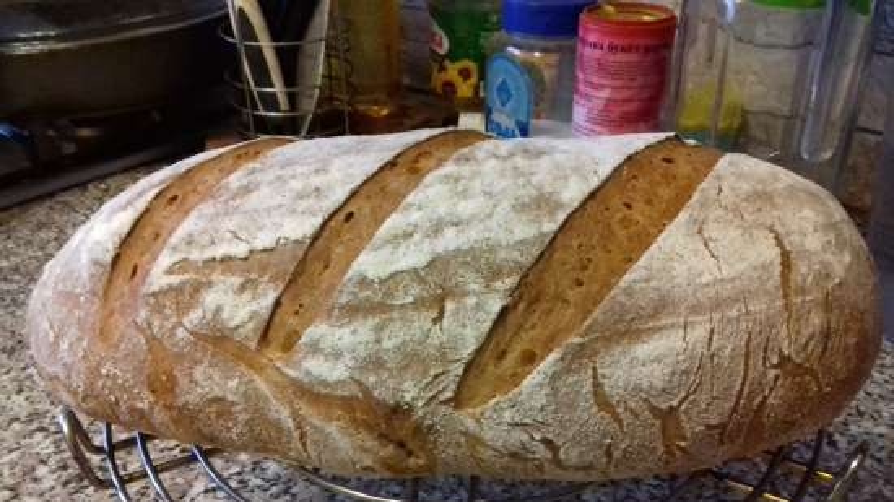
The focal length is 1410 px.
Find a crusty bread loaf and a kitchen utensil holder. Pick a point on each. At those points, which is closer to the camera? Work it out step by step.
Crusty bread loaf: pixel (464, 306), depth ≈ 62.9 cm
Kitchen utensil holder: pixel (293, 117), depth ≈ 94.5 cm
Compare the depths: 62.9 < 94.5
Closer to the camera: crusty bread loaf
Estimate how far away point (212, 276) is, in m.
0.649
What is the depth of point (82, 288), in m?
0.672
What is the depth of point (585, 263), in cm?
64.3
